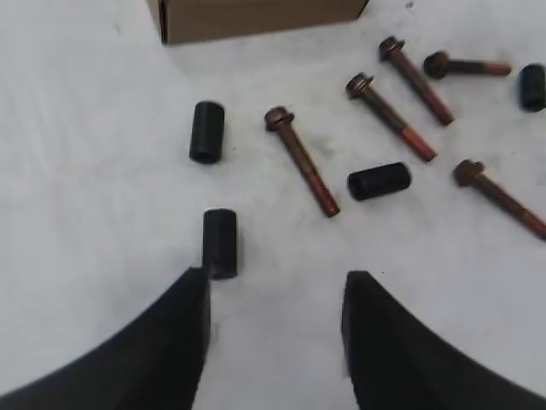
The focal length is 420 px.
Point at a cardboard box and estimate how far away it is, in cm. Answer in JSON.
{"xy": [182, 20], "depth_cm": 25.7}
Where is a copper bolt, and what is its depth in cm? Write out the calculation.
Position in the image: (359, 89)
Edge pixels: (352, 78), (432, 158)
Apparent span = √((432 - 352)² + (158 - 78)²) = 113 px
Actual span ≈ 7.3 cm
Depth = focal length · actual span / apparent span = 420 · 7.3 / 113 = 27.1 cm
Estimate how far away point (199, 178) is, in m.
0.238
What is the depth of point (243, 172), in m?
0.246
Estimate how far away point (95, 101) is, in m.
0.245
